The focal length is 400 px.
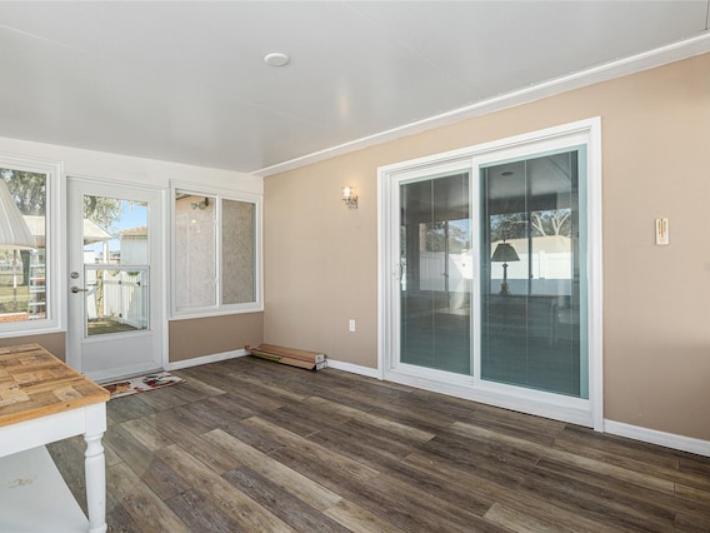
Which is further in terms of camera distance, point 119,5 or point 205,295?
point 205,295

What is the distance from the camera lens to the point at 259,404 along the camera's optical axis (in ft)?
11.1

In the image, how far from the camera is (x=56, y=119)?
322 centimetres

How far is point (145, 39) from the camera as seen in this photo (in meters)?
2.16

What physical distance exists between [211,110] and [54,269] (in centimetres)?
226

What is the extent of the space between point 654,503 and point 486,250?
1.92 meters

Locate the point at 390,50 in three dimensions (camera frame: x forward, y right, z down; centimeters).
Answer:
(234, 21, -125)

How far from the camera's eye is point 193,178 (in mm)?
4801

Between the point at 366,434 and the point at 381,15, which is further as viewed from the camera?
the point at 366,434

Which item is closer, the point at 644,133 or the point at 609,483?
the point at 609,483

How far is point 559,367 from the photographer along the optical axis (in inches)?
119

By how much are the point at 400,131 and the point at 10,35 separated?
2.78 metres

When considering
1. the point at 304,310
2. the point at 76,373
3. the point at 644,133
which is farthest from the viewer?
the point at 304,310

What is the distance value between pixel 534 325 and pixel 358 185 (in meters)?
2.18

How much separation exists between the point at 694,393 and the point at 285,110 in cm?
334

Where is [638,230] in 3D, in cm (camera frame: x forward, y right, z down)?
(260, 181, -23)

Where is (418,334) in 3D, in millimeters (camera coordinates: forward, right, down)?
(3877, 605, 657)

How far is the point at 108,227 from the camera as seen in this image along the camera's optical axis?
422 centimetres

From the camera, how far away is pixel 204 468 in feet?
7.59

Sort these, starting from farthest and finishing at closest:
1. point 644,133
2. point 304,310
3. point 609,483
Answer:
point 304,310, point 644,133, point 609,483

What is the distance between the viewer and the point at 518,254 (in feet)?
10.5

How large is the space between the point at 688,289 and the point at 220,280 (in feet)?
14.8

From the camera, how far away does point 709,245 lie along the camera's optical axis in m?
2.37
